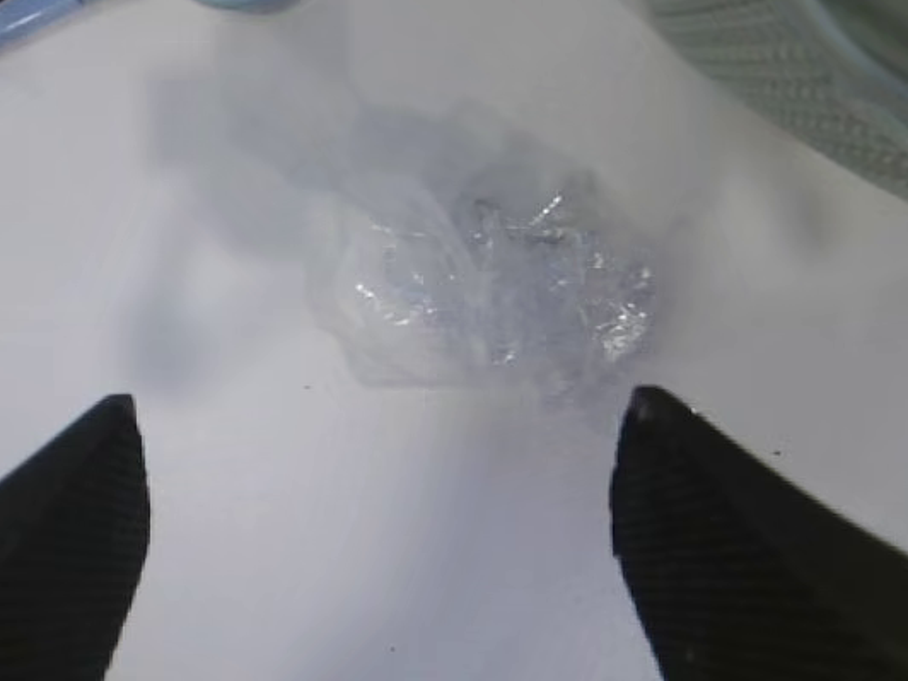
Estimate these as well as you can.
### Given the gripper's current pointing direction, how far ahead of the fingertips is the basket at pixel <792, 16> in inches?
0.7 inches

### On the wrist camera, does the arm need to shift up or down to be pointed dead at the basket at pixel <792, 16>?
Up

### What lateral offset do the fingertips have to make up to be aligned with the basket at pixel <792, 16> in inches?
Right: 2.3 inches

